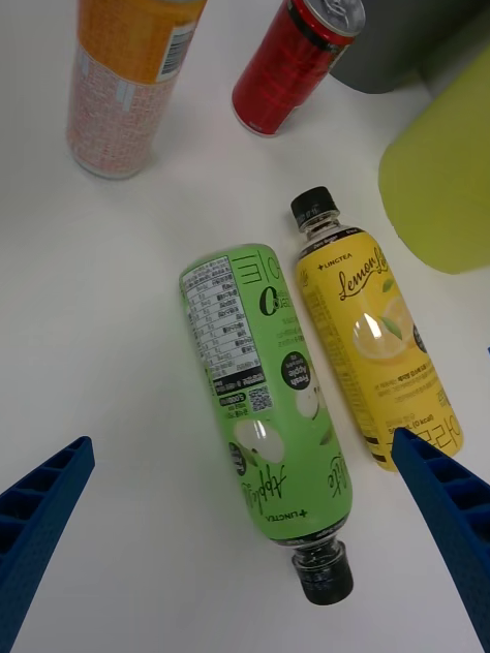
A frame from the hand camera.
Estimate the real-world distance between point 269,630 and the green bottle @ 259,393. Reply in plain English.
Just about 154 mm.

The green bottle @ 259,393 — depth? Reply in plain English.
I'd estimate 217 mm.

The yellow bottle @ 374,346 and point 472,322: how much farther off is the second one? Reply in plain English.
My estimate is 141 mm.

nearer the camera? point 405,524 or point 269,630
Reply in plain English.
Looks like point 269,630.

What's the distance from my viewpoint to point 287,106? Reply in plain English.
Depth: 307 mm.

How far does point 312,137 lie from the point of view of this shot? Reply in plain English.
It's roughly 366 mm from the lens.

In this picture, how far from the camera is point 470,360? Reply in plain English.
Somewhere near 391 mm.

